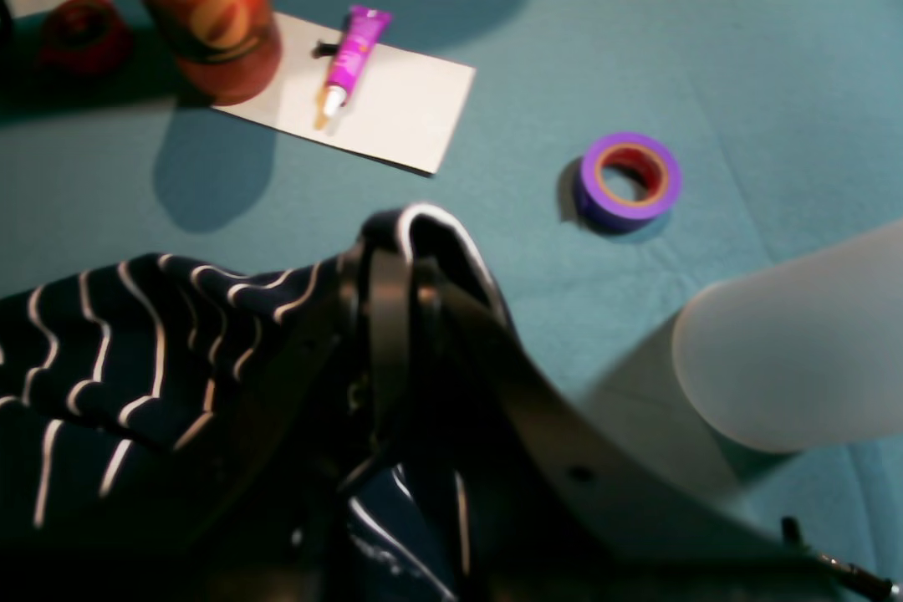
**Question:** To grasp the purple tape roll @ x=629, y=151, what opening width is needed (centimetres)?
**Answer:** 4.9

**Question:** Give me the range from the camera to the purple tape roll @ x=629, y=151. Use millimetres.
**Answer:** 237

